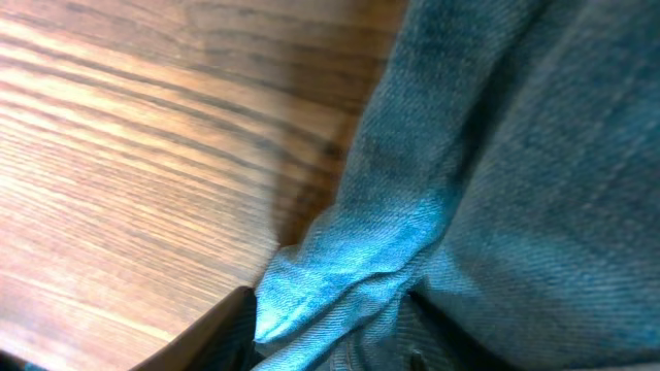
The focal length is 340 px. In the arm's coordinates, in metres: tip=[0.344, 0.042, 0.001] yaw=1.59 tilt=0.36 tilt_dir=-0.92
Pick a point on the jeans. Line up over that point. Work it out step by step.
Jeans: pixel (491, 216)
Going straight down, the gripper lands at: (330, 297)
Offset right in the image ≈ 0.033 m
Offset up in the image ≈ 0.041 m
Image right, in the arm's axes = (cos(yaw), sin(yaw)) = (cos(1.59), sin(1.59)) = (-0.019, 1.000)
Image up, in the arm's axes = (-sin(yaw), cos(yaw)) = (-1.000, -0.019)
Move = offset right * image right + offset up * image up = 0.033 * (-0.019, 1.000) + 0.041 * (-1.000, -0.019) = (-0.042, 0.032) m
Goal = tip + move = (0.344, 0.042) + (-0.042, 0.032) = (0.302, 0.074) m
Distance to move = sqrt((-0.042)^2 + 0.032^2) = 0.053 m
Lined up already (within 0.02 m)? 0.053 >= 0.02, so no
